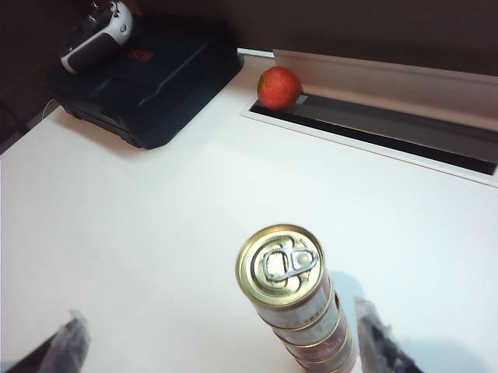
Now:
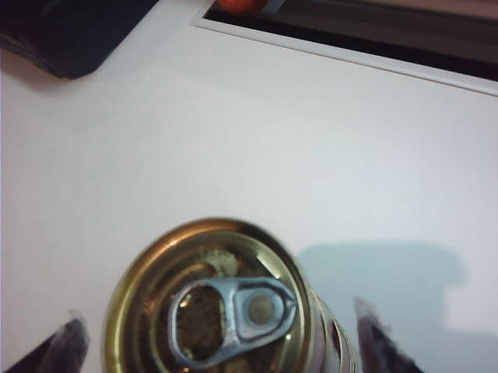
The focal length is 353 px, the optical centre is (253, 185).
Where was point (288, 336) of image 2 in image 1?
[313, 269]
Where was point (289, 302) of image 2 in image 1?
[314, 256]
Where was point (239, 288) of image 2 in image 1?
[293, 251]
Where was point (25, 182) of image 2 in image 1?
[110, 223]
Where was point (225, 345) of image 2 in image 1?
[288, 271]
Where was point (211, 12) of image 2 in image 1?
[254, 107]
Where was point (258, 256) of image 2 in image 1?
[302, 240]
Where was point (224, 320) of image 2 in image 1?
[287, 263]
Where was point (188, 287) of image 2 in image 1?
[271, 251]
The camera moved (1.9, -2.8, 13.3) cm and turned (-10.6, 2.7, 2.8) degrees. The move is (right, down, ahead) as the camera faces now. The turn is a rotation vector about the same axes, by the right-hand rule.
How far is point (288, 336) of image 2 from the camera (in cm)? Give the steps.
Match in image 1: (313, 269)
Lens distortion: small
Corrected for the turn = (313, 269) rotated by (10.6, -2.7, -2.8) degrees = (297, 199)
Shift in y = 199 − 336 = -137 px
Pixels from centre = 199 − 185 = 14 px
Depth = (focal length × move down − pixels from centre × move ahead) ÷ shift = (353 × (-2.8) − 14 × 13.3) ÷ (-137) = (-988.4 − 186.2) ÷ (-137) = -1174.6 ÷ (-137) = 8.6 cm
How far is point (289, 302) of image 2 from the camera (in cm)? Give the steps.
Match in image 1: (314, 256)
Lens distortion: small
Corrected for the turn = (314, 256) rotated by (10.6, -2.7, -2.8) degrees = (298, 187)
Shift in y = 187 − 302 = -115 px
Pixels from centre = 187 − 185 = 2 px
Depth = (focal length × move down − pixels from centre × move ahead) ÷ shift = (353 × (-2.8) − 2 × 13.3) ÷ (-115) = (-988.4 − 26.6) ÷ (-115) = -1015 ÷ (-115) = 8.8 cm
